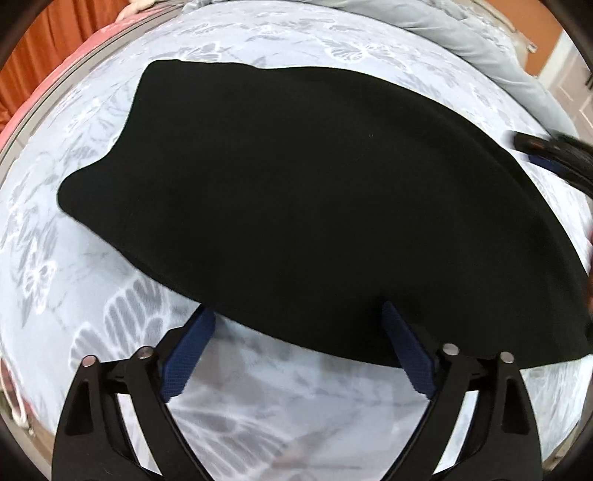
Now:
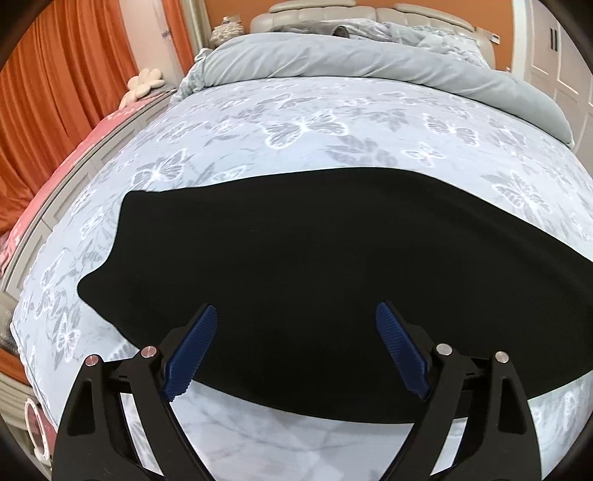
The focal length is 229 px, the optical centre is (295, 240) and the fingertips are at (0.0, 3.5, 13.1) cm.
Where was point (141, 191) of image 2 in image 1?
[171, 63]
